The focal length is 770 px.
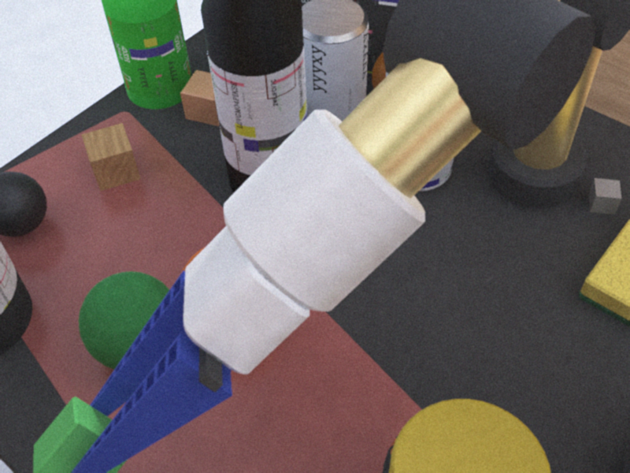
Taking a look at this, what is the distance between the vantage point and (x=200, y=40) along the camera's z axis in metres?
0.85

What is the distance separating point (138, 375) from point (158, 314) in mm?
35

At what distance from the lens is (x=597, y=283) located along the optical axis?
603 mm

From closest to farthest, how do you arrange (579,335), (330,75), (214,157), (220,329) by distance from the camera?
(220,329)
(579,335)
(330,75)
(214,157)

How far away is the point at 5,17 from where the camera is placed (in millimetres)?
2179

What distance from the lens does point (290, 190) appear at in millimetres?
333

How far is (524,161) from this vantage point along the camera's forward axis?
66.9 cm

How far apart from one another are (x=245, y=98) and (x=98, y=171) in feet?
0.58

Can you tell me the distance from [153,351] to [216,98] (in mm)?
273

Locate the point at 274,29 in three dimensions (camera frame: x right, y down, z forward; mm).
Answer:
(-29, -149, 552)

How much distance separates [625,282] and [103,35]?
5.986 ft

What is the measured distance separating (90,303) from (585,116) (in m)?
0.51

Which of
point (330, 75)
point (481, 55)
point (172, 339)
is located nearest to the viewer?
point (481, 55)

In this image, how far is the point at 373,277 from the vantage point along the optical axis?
2.110ft

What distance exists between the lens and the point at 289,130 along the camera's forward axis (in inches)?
24.92

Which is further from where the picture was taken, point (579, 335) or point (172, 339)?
point (579, 335)

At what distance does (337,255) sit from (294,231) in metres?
0.02

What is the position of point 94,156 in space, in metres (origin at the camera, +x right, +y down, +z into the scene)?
(-0.197, -0.071, 0.685)

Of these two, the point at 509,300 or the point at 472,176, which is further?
the point at 472,176

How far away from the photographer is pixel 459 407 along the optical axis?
0.41 meters

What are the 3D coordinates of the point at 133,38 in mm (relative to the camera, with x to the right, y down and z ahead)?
(-169, -184, 713)

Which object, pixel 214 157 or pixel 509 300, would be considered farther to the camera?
pixel 214 157

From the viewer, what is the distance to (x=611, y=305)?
1.981 ft
